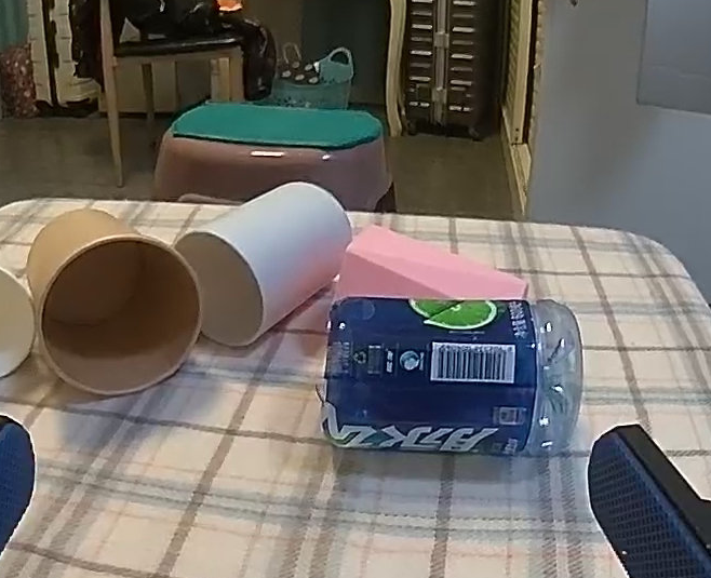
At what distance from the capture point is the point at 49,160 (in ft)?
7.34

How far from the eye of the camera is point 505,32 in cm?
234.1

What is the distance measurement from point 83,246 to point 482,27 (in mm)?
2270

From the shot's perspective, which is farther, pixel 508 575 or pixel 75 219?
pixel 75 219

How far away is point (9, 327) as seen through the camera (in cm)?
33.6

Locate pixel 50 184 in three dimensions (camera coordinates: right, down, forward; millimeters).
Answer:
(-1010, -336, 2026)

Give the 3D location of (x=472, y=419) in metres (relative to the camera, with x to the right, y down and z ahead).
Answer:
(0.049, 0.055, 0.274)

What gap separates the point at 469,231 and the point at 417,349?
0.26 m

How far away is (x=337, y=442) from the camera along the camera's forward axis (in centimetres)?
29.6

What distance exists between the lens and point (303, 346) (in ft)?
1.26

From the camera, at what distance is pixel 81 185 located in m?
2.03

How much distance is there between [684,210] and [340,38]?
1.68m

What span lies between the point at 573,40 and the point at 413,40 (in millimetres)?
1249

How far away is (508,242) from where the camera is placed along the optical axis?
1.654 ft

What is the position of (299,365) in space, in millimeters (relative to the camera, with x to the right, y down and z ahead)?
(-31, 43, 368)

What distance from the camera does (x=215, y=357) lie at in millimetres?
373

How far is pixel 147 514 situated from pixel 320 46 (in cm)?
255.3

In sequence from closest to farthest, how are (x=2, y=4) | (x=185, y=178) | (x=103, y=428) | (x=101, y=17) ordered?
(x=103, y=428), (x=185, y=178), (x=101, y=17), (x=2, y=4)

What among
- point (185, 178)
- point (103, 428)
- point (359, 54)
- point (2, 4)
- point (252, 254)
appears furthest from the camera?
point (2, 4)

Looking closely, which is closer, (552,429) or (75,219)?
(552,429)

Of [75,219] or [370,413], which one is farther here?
[75,219]

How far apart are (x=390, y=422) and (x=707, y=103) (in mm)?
1318

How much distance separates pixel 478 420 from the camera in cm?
27.3
